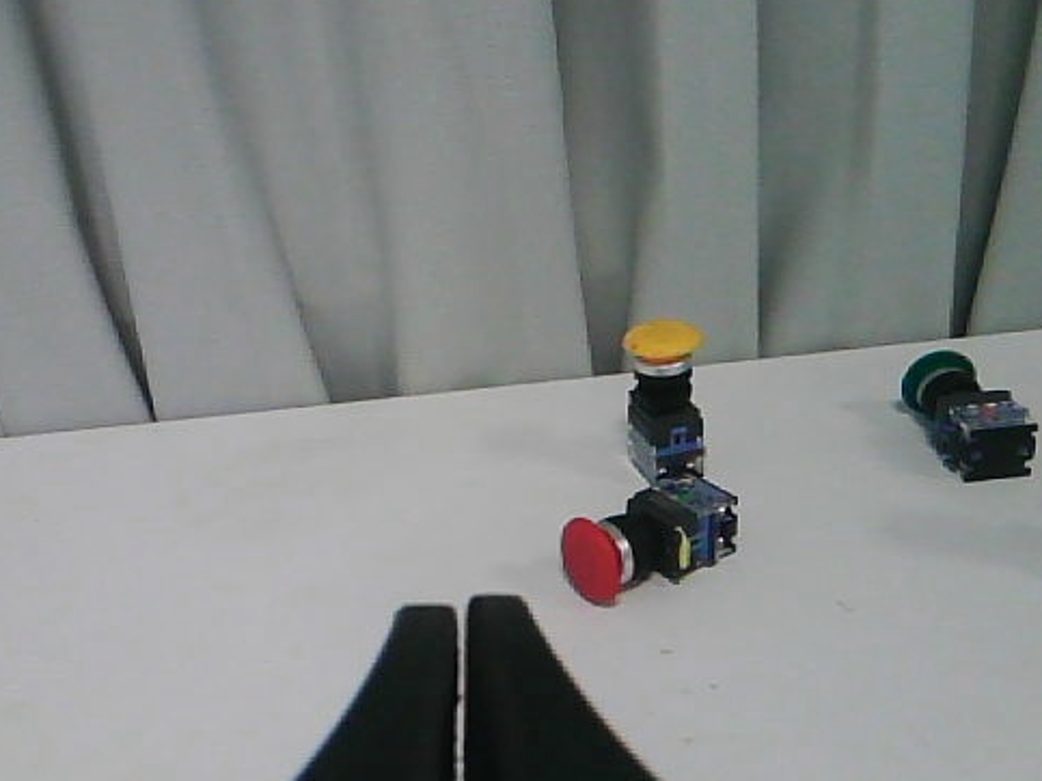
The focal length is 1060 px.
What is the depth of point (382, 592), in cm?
48.9
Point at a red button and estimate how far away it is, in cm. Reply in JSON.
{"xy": [590, 551], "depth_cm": 44.9}
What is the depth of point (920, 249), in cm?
63.9
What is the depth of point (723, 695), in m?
0.40
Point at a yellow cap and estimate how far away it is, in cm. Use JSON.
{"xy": [656, 339], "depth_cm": 52.2}
